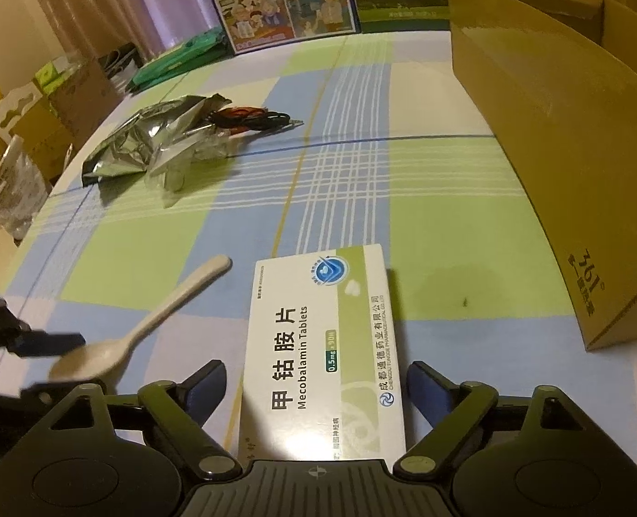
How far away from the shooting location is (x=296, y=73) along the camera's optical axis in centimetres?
40.7

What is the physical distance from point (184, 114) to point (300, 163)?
14.2 centimetres

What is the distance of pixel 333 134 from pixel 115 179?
266 millimetres

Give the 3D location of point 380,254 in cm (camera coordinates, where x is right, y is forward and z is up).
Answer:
(3.4, 18.4, 0.2)

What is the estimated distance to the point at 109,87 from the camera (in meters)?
1.087

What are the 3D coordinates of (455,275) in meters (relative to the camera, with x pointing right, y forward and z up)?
(0.080, 0.189, -0.009)

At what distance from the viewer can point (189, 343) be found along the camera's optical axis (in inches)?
7.87

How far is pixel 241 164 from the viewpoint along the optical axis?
0.992 feet

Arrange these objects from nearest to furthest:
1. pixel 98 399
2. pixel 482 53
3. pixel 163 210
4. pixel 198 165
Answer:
pixel 98 399, pixel 482 53, pixel 163 210, pixel 198 165

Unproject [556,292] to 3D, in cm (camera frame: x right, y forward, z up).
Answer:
(14.0, 16.5, -1.7)

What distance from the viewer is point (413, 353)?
6.61 inches

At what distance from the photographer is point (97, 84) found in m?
1.010

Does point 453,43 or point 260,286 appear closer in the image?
point 260,286

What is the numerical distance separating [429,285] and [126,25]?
1.742 metres

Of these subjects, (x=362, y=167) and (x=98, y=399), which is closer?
(x=98, y=399)

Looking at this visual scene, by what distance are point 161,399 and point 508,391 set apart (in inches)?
6.06

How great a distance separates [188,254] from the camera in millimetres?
247

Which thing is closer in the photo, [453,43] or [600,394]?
[600,394]

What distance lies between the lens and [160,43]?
1254 mm

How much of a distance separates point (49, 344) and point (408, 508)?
0.253 meters

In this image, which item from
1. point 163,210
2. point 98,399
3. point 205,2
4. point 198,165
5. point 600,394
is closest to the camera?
point 98,399

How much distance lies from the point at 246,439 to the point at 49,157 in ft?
4.239

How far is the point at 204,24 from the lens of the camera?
47.56 inches
